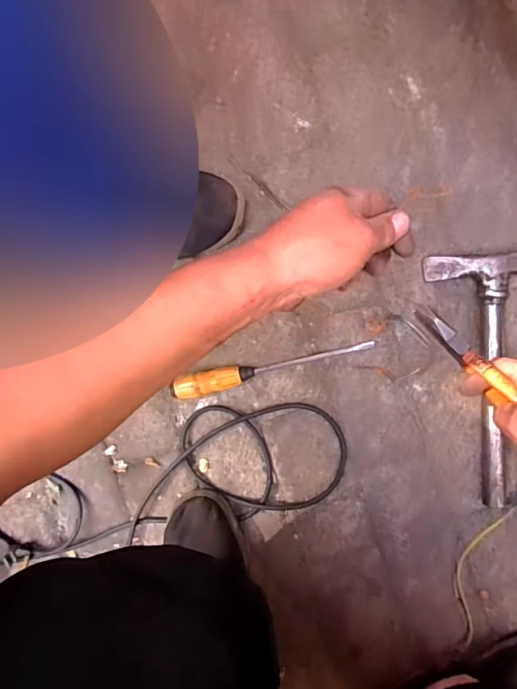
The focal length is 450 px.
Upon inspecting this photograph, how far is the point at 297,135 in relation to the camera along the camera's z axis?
569mm

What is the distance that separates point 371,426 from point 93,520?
1.306 feet

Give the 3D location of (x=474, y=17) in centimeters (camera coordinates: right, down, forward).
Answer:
(25.4, -38.1, 54.2)

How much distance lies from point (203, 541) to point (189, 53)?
1.984 feet

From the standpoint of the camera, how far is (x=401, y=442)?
56.0 cm

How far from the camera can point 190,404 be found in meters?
0.602

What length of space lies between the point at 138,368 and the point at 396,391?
0.380 metres

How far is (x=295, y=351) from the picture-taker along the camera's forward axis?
57.4 centimetres

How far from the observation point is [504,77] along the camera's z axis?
21.28 inches

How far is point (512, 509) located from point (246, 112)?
60.0 cm

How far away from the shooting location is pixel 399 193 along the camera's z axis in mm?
547

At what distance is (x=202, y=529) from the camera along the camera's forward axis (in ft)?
1.820

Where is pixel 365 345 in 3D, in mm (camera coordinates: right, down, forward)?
(133, 2, 557)

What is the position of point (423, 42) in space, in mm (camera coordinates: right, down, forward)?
(196, -357, 549)

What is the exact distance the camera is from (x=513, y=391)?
38.1 centimetres

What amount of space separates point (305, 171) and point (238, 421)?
1.070 ft

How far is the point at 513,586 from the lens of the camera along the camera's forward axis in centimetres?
54.9

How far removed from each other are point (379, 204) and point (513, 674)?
55.0cm
